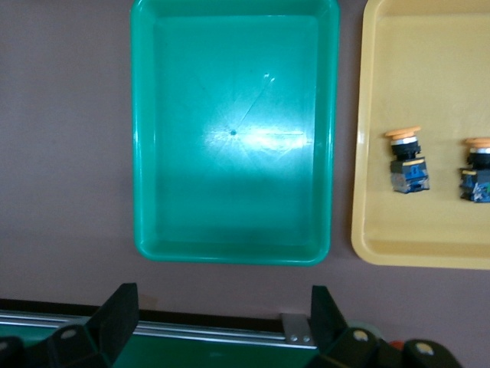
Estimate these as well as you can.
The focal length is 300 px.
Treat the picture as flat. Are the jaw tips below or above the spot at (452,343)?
In the picture, the jaw tips are above the spot at (452,343).
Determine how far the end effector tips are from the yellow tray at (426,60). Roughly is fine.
Roughly 37cm.
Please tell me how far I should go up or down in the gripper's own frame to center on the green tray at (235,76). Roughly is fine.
I'd say 17cm up.
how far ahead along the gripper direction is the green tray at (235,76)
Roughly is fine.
Estimated 24cm.
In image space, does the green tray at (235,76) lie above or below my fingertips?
The green tray at (235,76) appears above the fingertips in the image.
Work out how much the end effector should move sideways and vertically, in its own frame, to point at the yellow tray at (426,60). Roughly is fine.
You'd move 24cm right and 19cm up.
